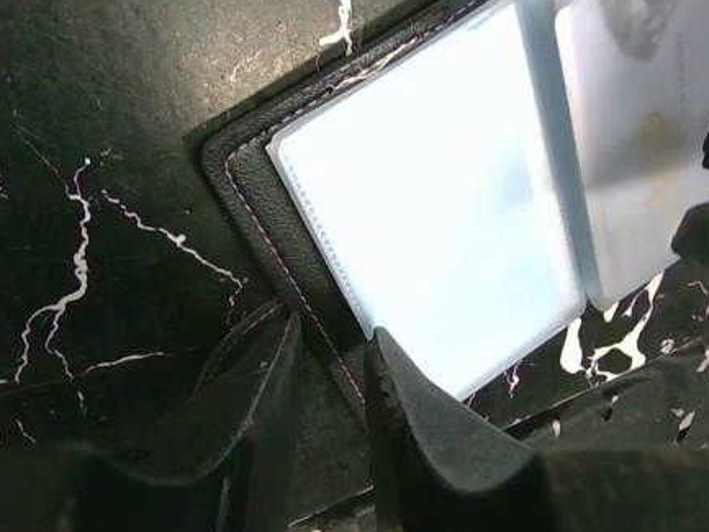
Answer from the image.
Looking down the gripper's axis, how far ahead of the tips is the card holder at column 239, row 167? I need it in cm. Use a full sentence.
The forward offset of the card holder at column 239, row 167 from the gripper's fingertips along the approach axis is 1.4 cm.
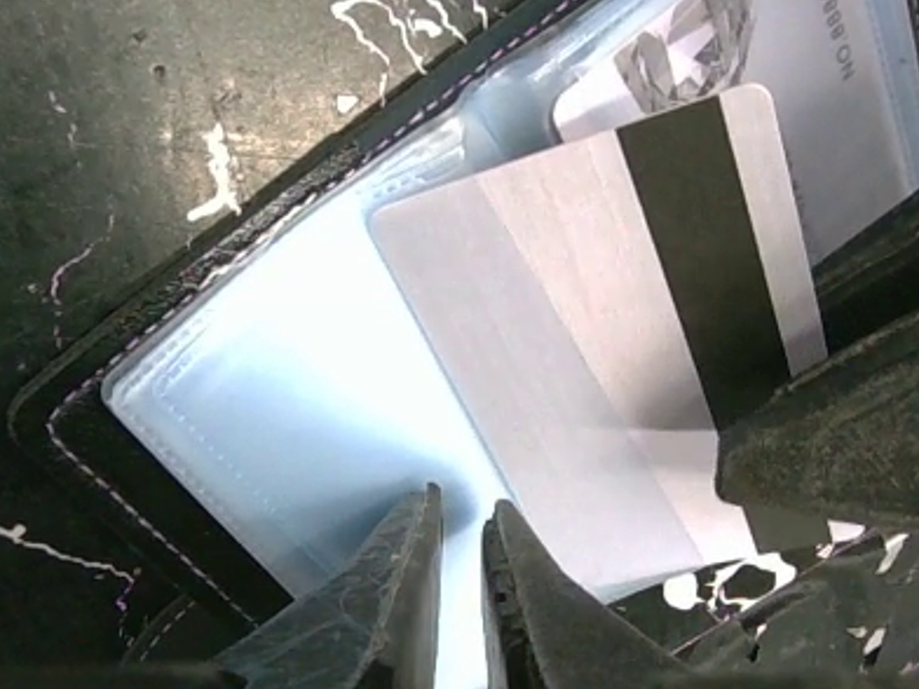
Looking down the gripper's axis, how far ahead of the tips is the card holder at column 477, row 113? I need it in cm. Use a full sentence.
The forward offset of the card holder at column 477, row 113 from the gripper's fingertips along the approach axis is 3.0 cm.
